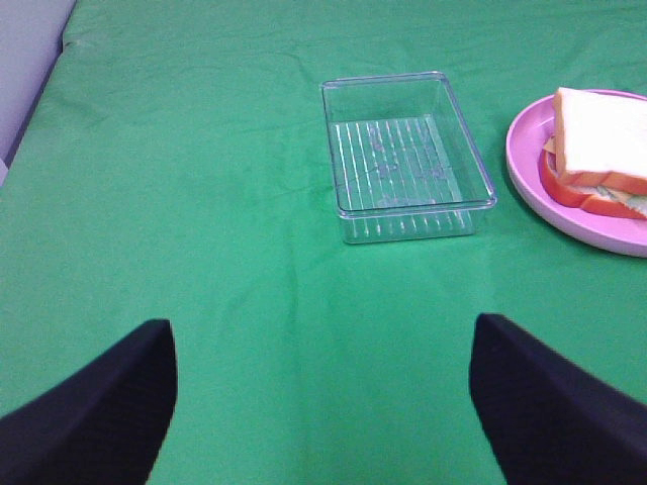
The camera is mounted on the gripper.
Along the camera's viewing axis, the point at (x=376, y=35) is 67.8 centimeters out.
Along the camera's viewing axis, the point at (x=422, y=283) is 42.0 centimeters out.
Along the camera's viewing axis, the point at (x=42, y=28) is 64.9 centimeters out.
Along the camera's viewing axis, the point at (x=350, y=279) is 42.4 centimeters out.
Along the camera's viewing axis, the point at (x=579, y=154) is 43.9 centimeters out.
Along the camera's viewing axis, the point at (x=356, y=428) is 34.6 centimeters out.
